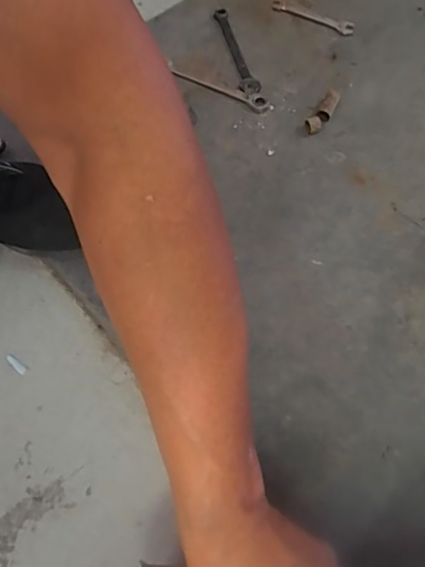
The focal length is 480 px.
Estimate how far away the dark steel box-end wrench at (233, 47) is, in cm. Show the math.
Opposite edges: (214, 10), (253, 95)
True span across the line of sight ≈ 12.4 cm
Apparent span = √((253 − 214)² + (95 − 10)²) = 94 px
Depth = focal length × true span ÷ apparent span = 480 × 12.4 ÷ 94 = 63.3 cm
